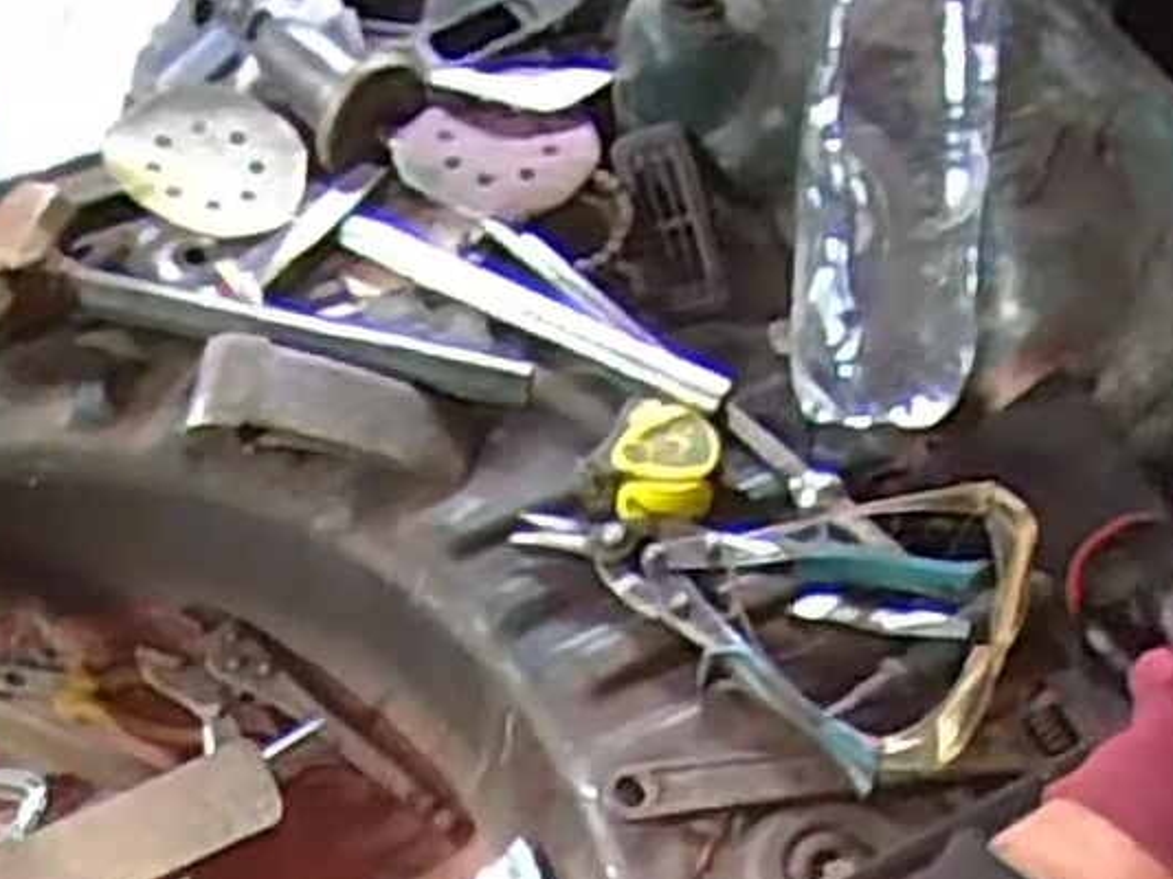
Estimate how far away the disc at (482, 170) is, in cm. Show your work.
Opposite edges: (387, 142), (600, 160)
Actual size ≈ 12.8 cm
Size in pixels = √((600 - 387)² + (160 - 142)²) = 214 px
Focal length ≈ 1610 px
Distance from the camera = focal length × actual size / size in pixels = 1610 × 12.8 / 214 = 96.3 cm
